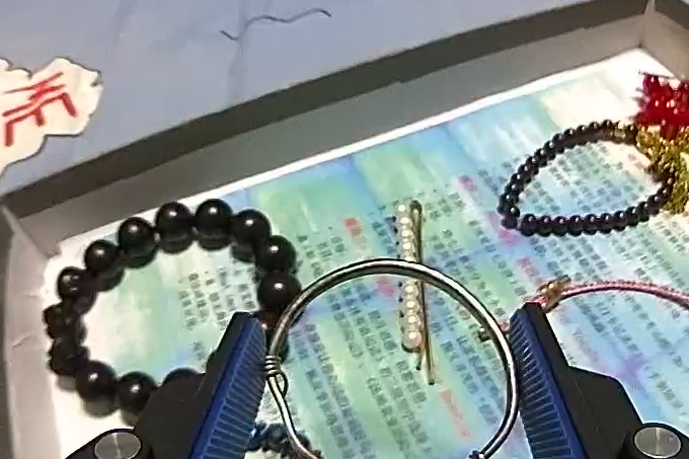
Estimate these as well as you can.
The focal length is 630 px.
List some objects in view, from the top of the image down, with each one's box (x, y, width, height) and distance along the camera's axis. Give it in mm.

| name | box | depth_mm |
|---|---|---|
| black bead bracelet | [496, 121, 180, 115] | 214 |
| black bead bracelet | [43, 199, 259, 216] | 207 |
| pearl hair clip | [395, 200, 40, 184] | 189 |

